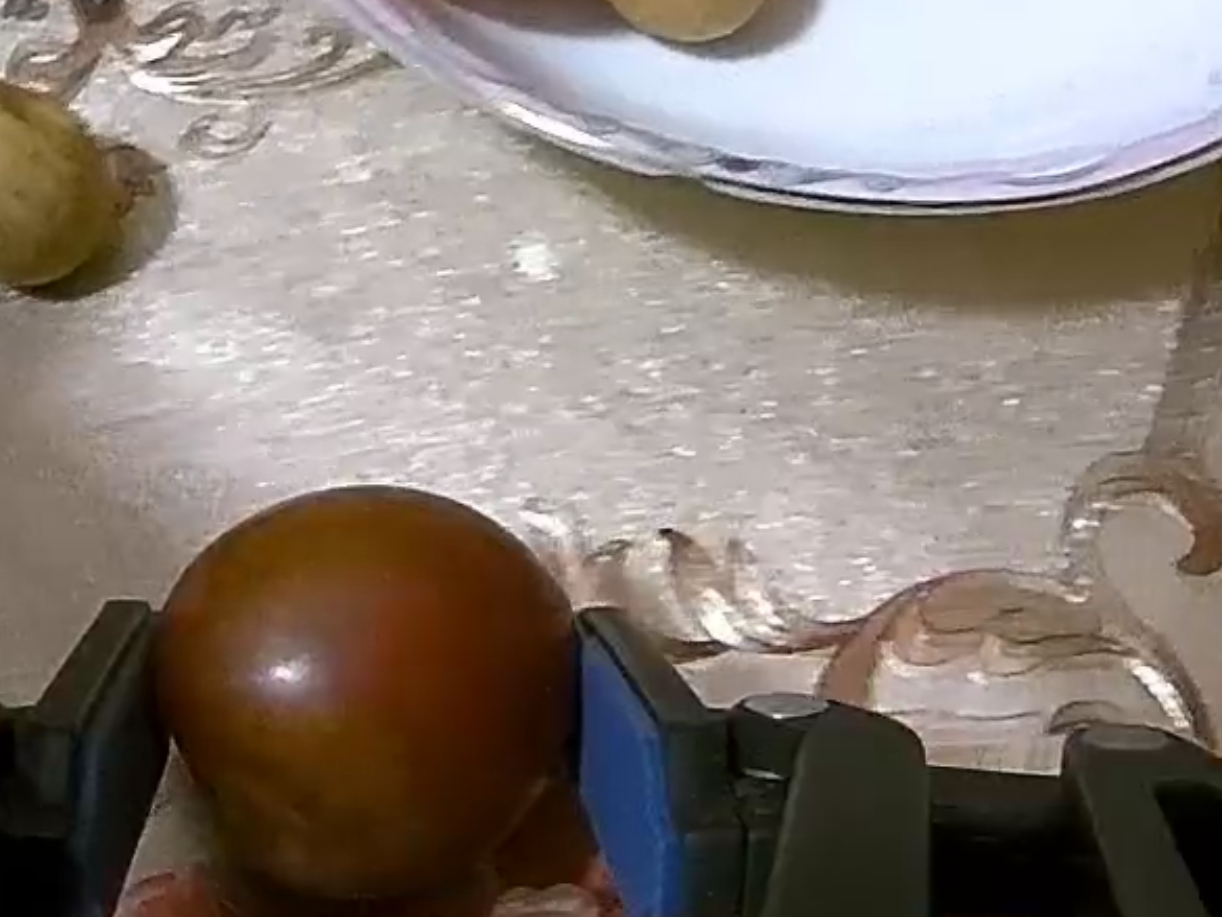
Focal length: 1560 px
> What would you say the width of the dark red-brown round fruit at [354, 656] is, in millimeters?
approximately 35 millimeters
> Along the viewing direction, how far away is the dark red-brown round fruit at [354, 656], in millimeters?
approximately 121 millimeters
